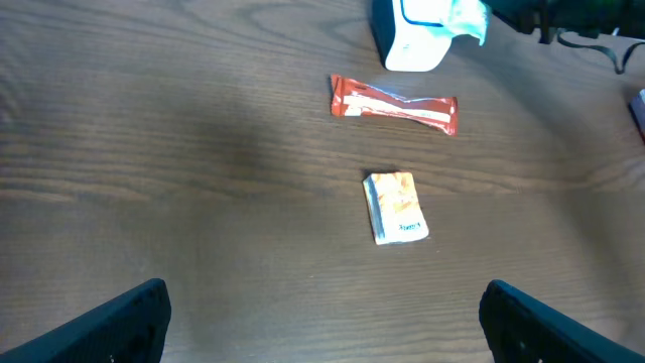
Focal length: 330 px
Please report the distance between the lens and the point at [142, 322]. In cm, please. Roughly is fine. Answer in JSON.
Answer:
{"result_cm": 8}
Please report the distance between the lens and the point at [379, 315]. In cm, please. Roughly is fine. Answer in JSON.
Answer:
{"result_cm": 32}
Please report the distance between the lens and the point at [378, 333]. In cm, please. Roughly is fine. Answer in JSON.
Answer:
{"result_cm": 32}
